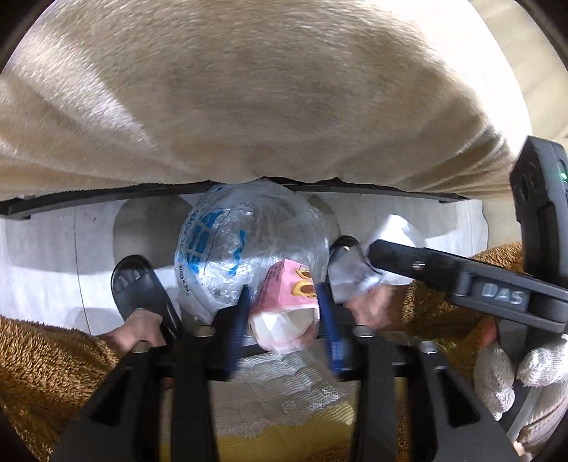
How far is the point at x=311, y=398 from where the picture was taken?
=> I'd say 23.4 centimetres.
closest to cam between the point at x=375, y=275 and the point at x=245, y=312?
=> the point at x=245, y=312
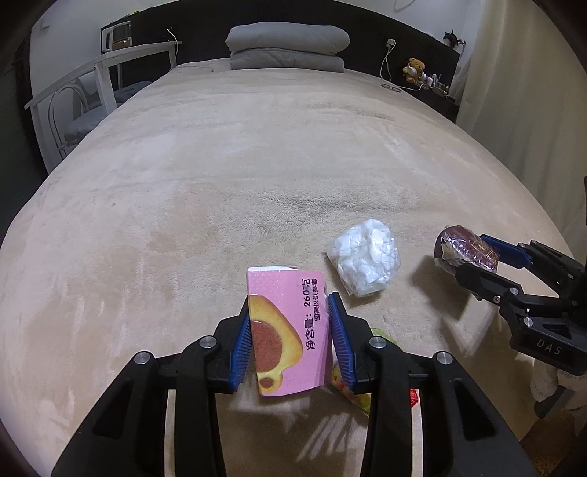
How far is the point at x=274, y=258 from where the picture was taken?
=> I'd say 18.3 centimetres.
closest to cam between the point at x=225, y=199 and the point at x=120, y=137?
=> the point at x=225, y=199
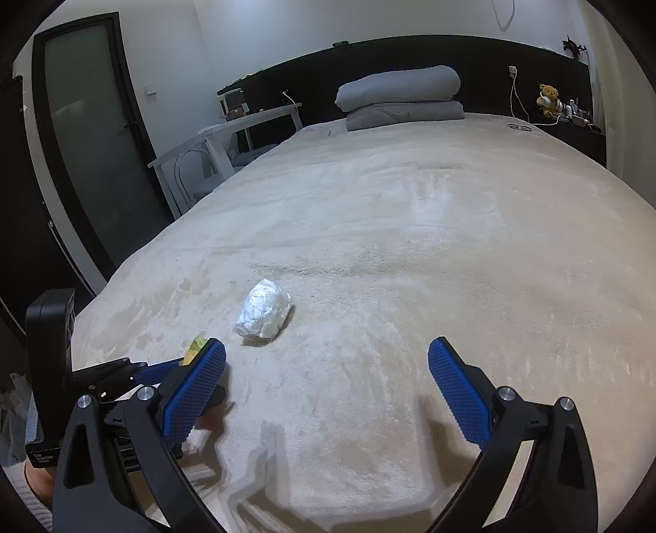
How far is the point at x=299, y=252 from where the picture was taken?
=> I'd say 30.9 centimetres.
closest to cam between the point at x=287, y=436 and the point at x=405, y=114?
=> the point at x=287, y=436
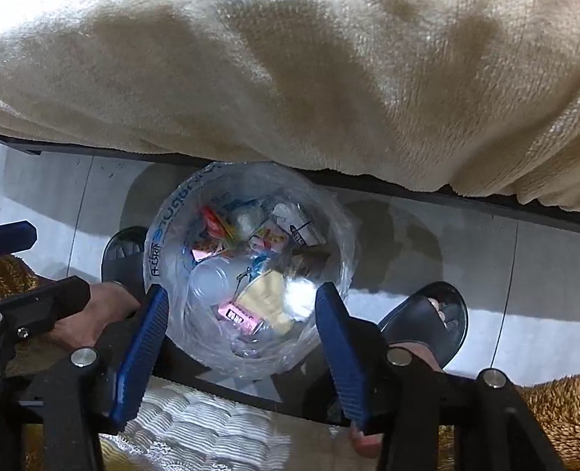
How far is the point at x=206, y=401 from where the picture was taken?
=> I'd say 38.4 centimetres.
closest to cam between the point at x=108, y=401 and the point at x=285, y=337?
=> the point at x=108, y=401
